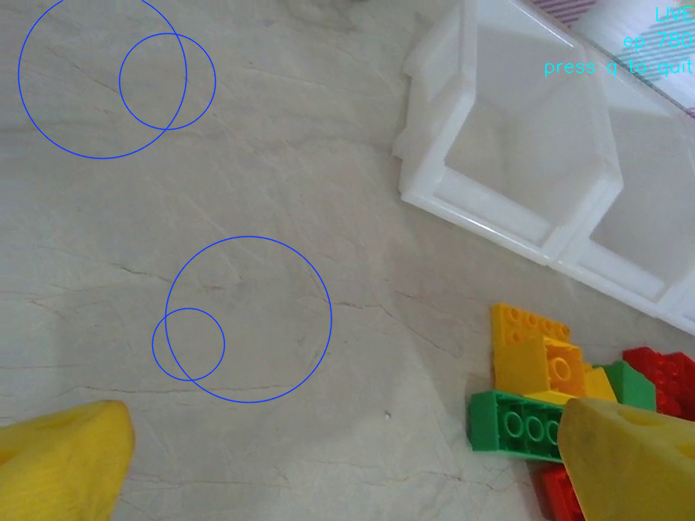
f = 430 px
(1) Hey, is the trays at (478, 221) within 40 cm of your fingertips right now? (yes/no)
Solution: Yes.
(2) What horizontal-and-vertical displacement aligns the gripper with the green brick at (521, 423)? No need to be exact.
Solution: 10 cm right; 11 cm down.
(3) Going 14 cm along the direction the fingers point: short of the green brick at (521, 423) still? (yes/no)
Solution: No.
